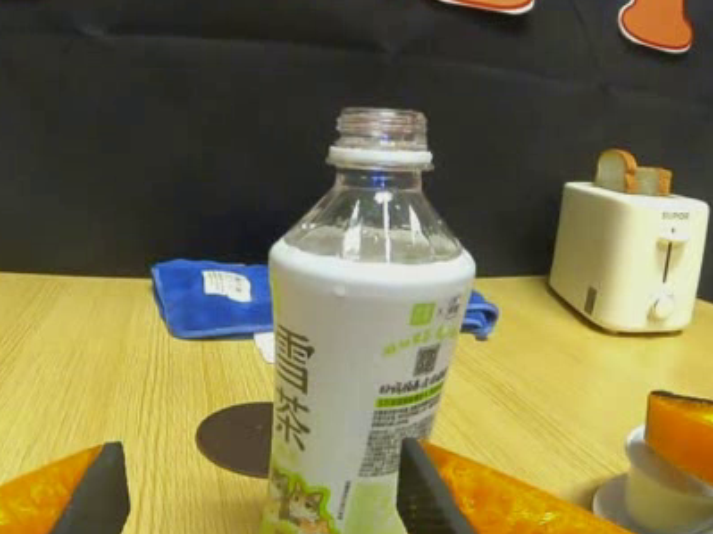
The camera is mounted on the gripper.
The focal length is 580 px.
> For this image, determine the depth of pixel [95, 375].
38.2cm.
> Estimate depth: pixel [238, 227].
62.9cm.
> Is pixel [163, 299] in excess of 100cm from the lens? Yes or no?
No.
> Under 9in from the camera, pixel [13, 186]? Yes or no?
No.
